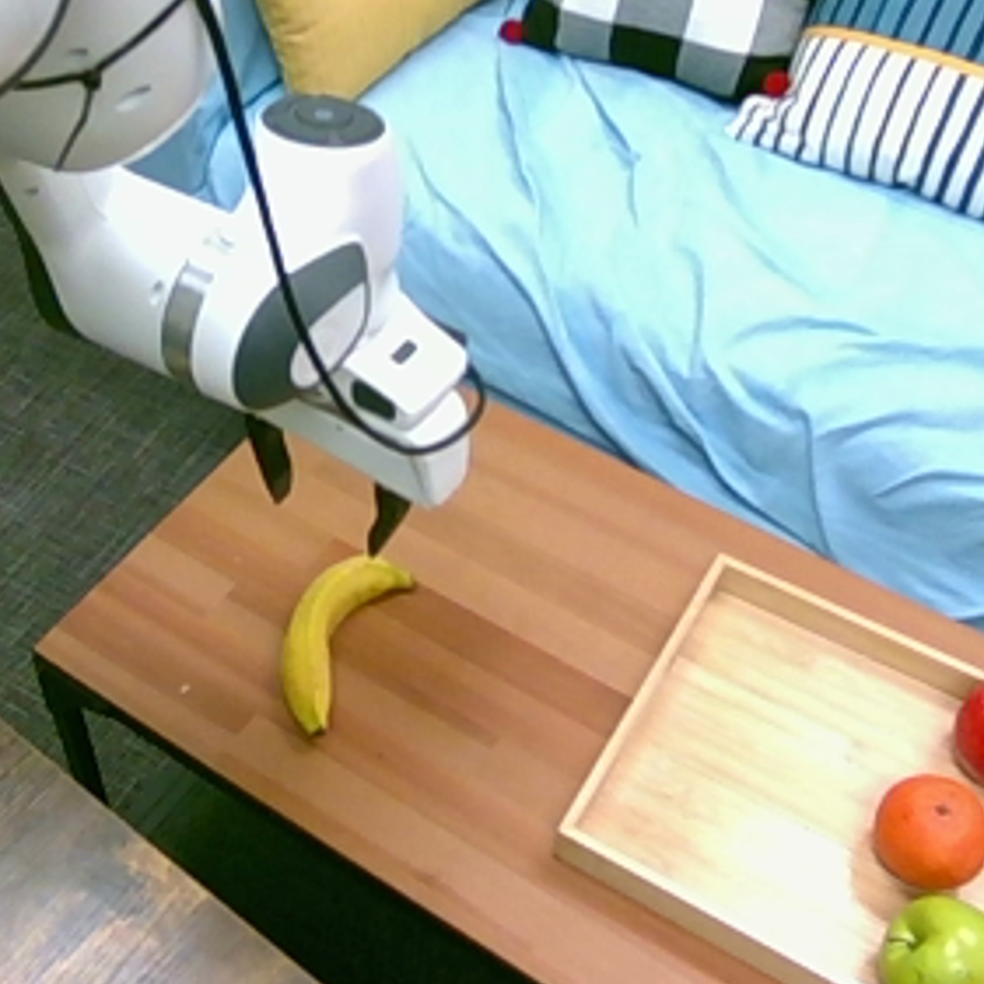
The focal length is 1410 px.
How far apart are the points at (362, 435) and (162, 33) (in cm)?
41.6
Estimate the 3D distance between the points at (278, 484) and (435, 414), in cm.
19.7
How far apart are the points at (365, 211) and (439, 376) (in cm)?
12.5
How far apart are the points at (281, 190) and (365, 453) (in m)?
0.226
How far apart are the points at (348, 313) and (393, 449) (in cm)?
15.2
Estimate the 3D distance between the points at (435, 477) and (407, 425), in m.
0.045
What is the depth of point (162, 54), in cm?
53.0
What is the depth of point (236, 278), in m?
0.731
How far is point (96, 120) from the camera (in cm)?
53.7
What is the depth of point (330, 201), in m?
0.753
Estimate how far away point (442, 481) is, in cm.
88.9
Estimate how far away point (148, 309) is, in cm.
75.2
